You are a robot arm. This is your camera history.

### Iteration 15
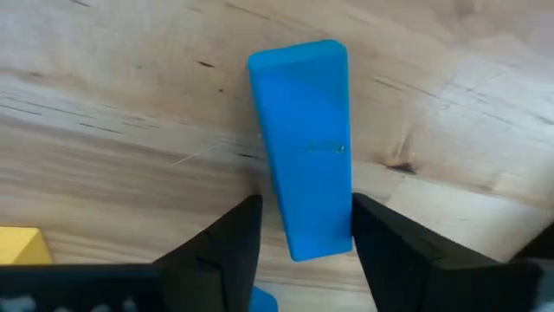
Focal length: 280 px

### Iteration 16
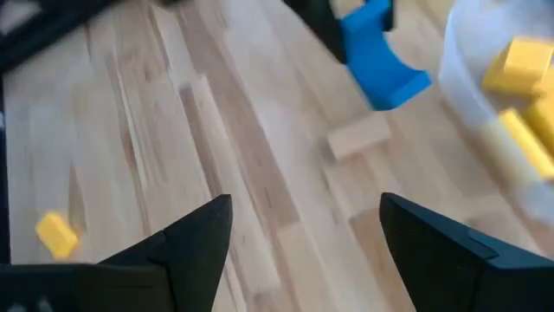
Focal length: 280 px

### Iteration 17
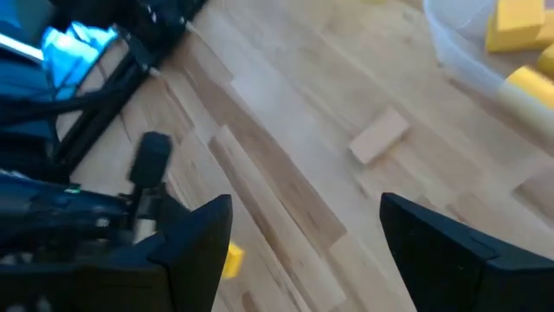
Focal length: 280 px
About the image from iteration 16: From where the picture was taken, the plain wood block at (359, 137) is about 0.288 metres away.
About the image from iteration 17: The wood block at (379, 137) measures 0.031 metres across.
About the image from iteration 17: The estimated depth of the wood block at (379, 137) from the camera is 0.295 metres.
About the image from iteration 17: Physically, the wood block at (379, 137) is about 0.063 metres in length.
